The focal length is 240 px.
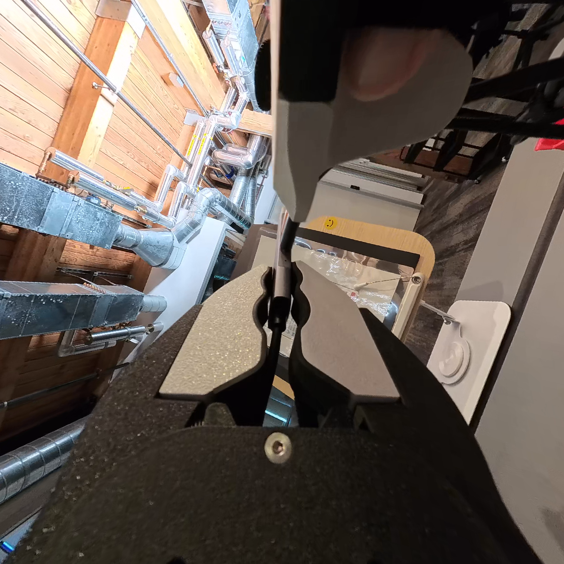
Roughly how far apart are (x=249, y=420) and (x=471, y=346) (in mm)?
448

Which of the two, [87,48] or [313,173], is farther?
[87,48]

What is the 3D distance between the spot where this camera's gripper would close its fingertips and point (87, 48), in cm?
303.5

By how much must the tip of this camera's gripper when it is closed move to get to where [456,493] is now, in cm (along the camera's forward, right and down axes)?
(-10.0, 3.3, 4.7)

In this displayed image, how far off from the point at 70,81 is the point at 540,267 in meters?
3.066

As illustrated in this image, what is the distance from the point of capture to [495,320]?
360 mm

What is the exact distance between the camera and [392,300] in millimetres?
370

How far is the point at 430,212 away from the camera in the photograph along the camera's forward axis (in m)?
3.302

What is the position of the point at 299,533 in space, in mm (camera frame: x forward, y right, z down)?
(39, 3, 41)

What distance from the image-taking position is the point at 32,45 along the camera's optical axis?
5.434 feet

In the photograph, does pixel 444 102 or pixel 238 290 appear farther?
pixel 238 290

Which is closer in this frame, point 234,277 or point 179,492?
point 179,492

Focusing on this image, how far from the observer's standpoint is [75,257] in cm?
242.3

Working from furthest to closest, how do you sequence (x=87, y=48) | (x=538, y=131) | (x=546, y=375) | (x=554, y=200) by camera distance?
(x=87, y=48) → (x=554, y=200) → (x=546, y=375) → (x=538, y=131)

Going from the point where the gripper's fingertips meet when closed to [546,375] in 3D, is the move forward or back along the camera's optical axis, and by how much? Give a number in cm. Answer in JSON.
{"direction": "forward", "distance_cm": 11.7}

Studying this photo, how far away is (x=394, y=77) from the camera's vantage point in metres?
0.062

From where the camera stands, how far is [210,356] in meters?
0.073

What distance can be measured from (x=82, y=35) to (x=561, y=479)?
3.277 m

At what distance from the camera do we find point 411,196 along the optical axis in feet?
12.504

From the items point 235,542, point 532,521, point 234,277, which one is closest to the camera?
point 235,542

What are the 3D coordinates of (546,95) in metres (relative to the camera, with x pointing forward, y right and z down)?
(0.100, 0.112, -0.079)

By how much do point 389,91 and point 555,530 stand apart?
1.208 ft

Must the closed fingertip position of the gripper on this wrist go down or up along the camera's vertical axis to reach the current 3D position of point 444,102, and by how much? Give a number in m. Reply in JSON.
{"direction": "up", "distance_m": 0.045}

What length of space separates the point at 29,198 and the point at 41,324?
85.2 cm

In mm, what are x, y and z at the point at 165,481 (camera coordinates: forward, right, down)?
(44, -22, 37)

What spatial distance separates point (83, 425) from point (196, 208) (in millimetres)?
2545

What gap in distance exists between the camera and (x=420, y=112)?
72 mm
